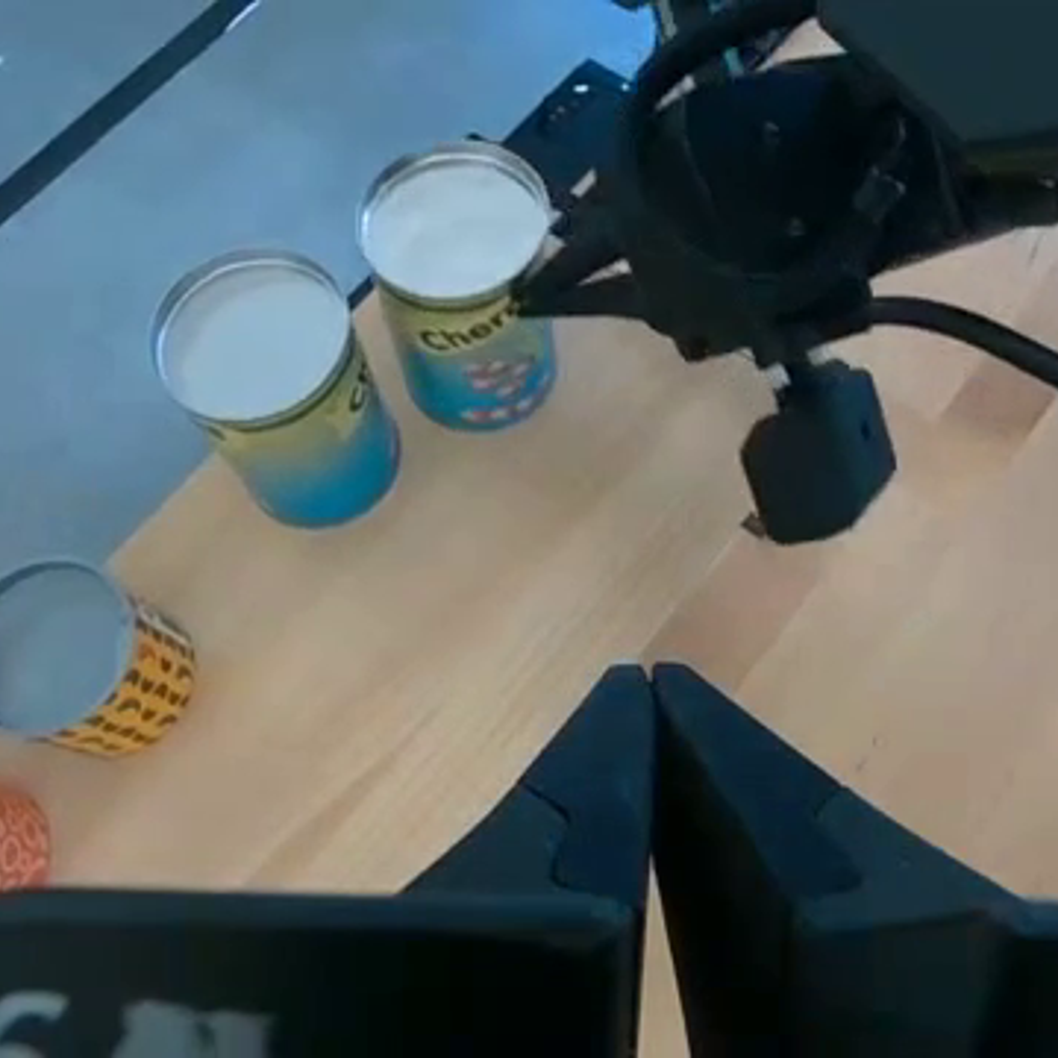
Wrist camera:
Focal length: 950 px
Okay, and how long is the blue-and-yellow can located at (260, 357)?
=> 4.4 inches
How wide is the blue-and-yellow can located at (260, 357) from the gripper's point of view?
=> 2.3 inches
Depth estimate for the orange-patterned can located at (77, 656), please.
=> 12.8 inches
